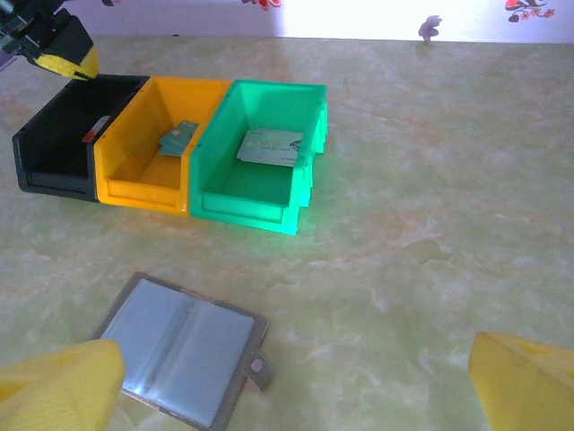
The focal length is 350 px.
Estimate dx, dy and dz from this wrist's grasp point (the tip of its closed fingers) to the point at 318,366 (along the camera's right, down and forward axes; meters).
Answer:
(0.024, 0.095, 0.211)

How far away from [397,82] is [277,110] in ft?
0.694

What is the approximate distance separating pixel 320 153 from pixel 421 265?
7.58 inches

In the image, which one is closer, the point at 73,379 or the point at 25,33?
the point at 73,379

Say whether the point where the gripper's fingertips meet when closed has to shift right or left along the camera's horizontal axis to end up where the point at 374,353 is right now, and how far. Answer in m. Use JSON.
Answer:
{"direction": "right", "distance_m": 0.073}

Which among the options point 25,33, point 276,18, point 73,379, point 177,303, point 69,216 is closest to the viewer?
point 73,379

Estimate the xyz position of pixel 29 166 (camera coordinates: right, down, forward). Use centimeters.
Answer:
(-32.7, -6.2, 43.4)

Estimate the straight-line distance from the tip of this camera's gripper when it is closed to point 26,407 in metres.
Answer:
0.058

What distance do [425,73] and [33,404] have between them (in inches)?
23.57

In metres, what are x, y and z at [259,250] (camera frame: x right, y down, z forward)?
(-0.032, 0.037, 0.381)

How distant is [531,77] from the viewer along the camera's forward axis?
506 millimetres

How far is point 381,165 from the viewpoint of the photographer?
43.6 cm

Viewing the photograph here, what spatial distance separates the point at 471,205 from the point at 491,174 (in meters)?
0.056

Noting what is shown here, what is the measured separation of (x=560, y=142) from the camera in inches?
16.85

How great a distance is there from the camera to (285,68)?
1.928 feet

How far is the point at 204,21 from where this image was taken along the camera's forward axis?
2.184 feet

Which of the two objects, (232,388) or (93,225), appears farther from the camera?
(93,225)

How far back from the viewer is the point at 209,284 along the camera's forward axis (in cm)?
36.3

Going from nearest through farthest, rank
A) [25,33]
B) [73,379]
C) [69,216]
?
[73,379] < [25,33] < [69,216]

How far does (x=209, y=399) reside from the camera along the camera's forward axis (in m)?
0.291

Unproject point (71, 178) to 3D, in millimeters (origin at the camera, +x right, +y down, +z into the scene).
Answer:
(-261, -45, 413)

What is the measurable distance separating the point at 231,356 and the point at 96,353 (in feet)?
0.799

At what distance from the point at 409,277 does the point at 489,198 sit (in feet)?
0.458

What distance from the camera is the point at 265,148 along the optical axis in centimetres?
45.0

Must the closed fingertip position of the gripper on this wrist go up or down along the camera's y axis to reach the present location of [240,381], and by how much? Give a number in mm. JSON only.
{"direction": "down", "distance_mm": 105}

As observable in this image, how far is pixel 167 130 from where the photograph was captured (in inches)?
19.63

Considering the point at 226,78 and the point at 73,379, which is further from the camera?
the point at 226,78
